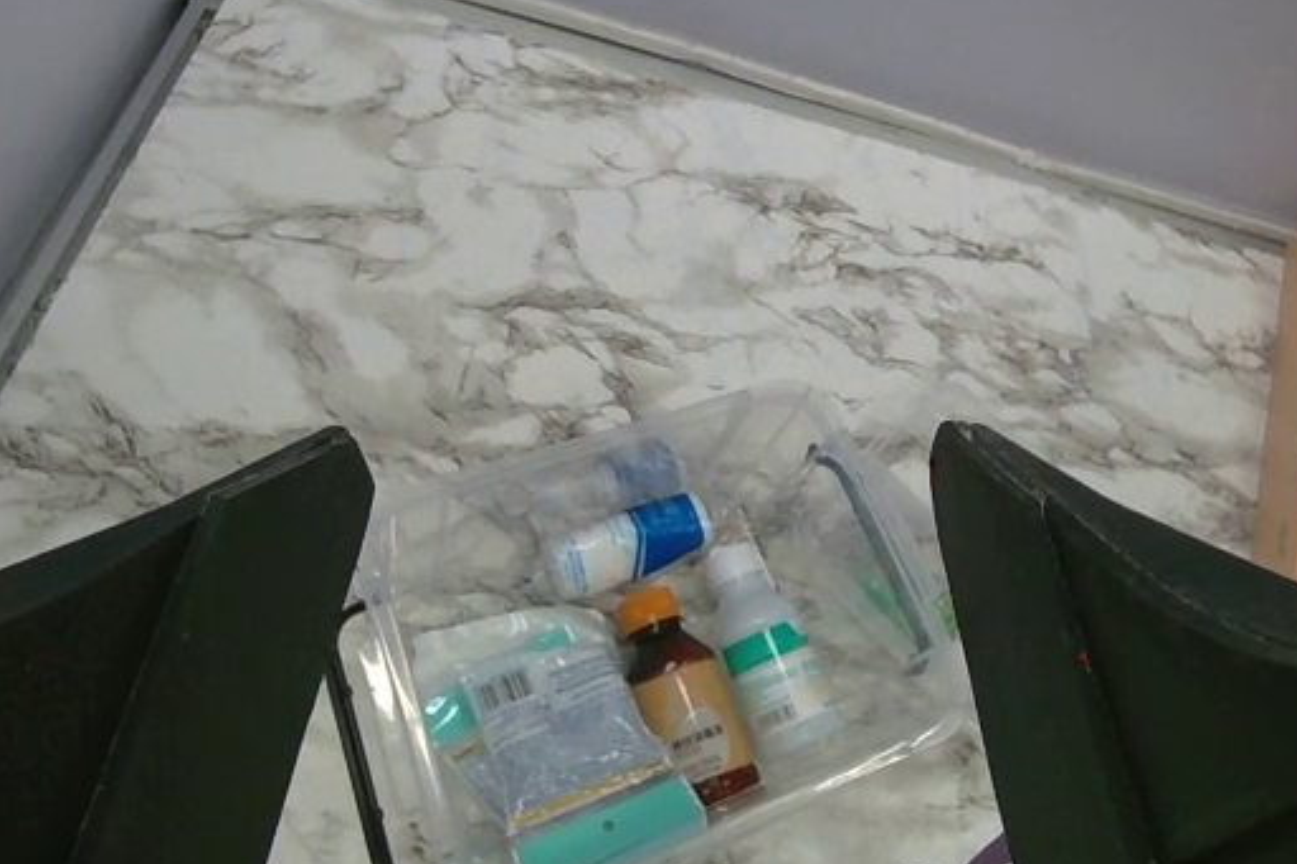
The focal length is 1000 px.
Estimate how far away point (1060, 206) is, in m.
0.735
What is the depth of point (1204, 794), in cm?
7.3
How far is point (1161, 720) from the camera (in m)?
0.080
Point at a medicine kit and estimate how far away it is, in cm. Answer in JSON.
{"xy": [515, 776], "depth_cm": 41.4}
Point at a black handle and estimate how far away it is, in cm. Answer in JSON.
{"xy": [378, 834], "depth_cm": 37.2}
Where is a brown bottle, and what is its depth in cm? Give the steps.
Location: (677, 677)
Endpoints: (633, 594), (733, 794)
Span in pixels = √((733 − 633)² + (794 − 594)²) = 224 px
Physical span ≈ 9.9 cm
Distance = focal length × physical span / span in pixels = 1000 × 9.9 / 224 = 44.2 cm
